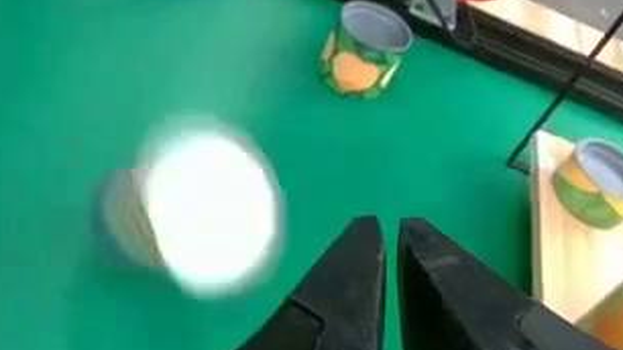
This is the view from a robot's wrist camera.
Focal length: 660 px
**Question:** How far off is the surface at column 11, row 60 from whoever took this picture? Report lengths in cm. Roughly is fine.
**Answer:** 48 cm from the camera.

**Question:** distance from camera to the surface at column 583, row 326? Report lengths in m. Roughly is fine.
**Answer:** It's roughly 0.37 m from the lens.

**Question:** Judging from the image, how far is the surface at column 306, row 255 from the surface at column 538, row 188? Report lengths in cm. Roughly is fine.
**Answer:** About 19 cm, straight-line.

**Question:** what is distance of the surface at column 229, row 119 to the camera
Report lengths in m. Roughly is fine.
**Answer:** It's roughly 0.51 m from the lens.

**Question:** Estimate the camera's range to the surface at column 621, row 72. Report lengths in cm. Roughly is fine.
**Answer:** Roughly 74 cm from the viewpoint.

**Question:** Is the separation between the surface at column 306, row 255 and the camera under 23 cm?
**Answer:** No

